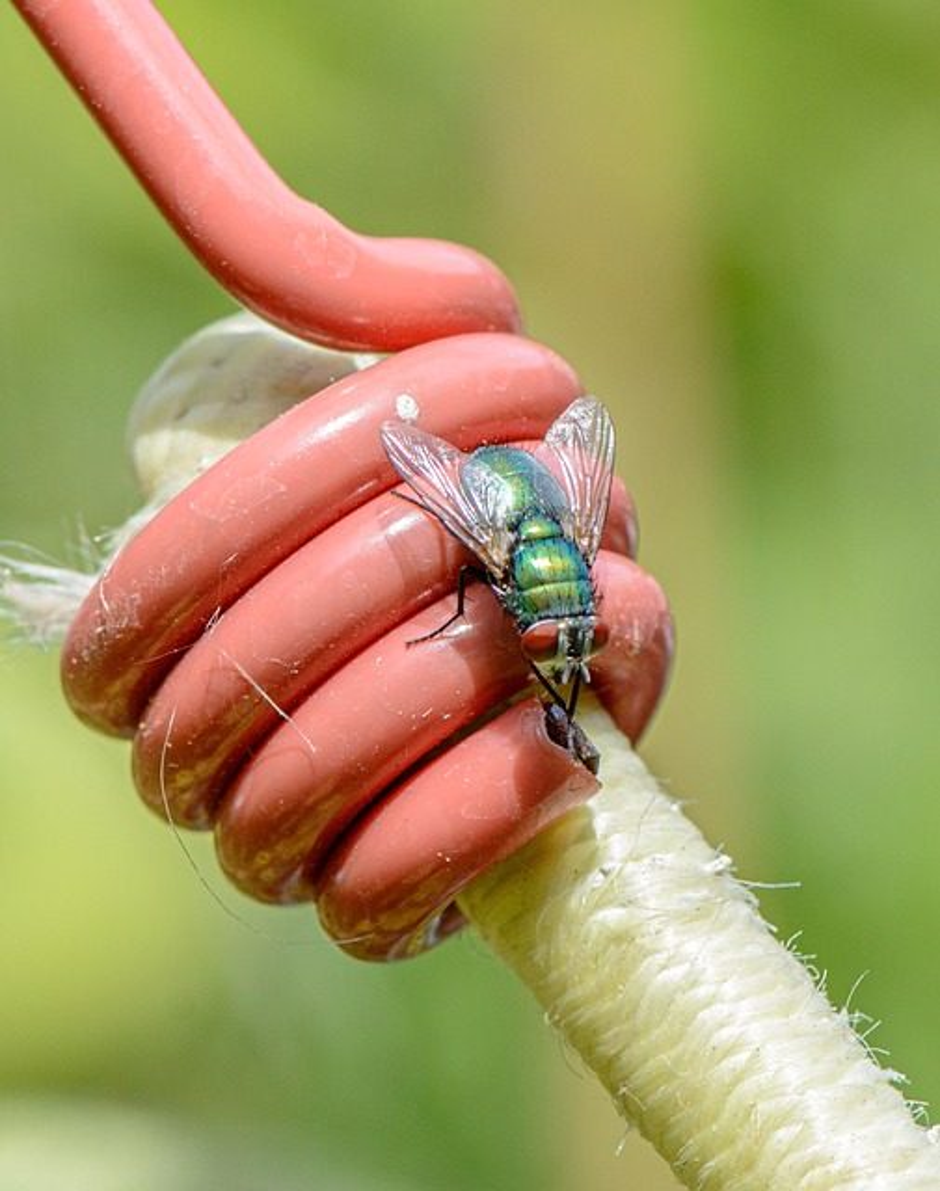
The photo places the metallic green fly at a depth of four inches.
